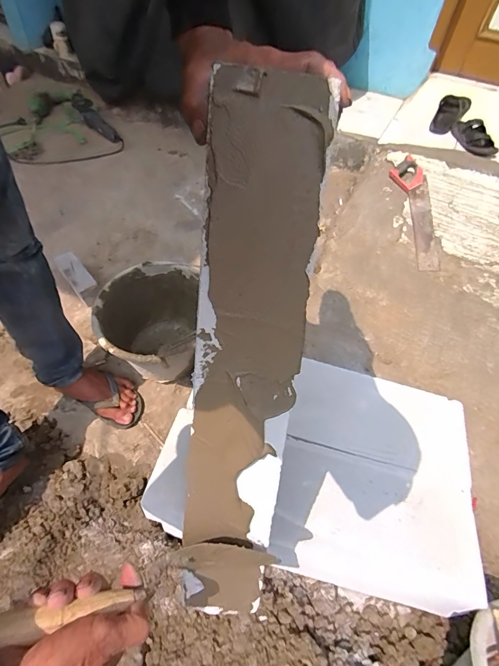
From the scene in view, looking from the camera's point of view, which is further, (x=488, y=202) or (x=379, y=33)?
(x=379, y=33)

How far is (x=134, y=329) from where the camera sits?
99.7 centimetres

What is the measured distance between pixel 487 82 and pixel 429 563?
173.1 centimetres

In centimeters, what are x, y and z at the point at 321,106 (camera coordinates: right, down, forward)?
(5.3, -16.7, 26.7)

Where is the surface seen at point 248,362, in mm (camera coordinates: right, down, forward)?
(-1, 28, 339)

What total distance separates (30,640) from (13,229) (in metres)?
0.538

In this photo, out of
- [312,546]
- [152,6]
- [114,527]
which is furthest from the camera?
[152,6]

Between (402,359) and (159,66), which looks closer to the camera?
(402,359)

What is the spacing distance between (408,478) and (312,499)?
187 mm

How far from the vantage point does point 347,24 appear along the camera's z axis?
4.204ft

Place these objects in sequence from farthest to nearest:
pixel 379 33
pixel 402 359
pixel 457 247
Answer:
pixel 379 33 → pixel 457 247 → pixel 402 359

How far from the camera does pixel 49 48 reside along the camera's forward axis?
5.248 ft

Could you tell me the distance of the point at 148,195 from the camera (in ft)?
4.452

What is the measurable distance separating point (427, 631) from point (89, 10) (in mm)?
2175

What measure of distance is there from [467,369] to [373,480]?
1.773 feet

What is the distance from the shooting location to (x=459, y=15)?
52.73 inches

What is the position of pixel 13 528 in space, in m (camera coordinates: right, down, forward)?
(-0.437, 0.361, 0.669)

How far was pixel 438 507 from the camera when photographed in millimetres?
637

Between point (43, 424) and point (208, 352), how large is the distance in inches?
27.87

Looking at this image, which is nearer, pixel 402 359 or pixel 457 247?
pixel 402 359

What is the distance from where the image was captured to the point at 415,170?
1285mm

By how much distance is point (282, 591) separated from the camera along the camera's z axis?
2.233ft

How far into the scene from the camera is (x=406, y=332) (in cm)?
108.5
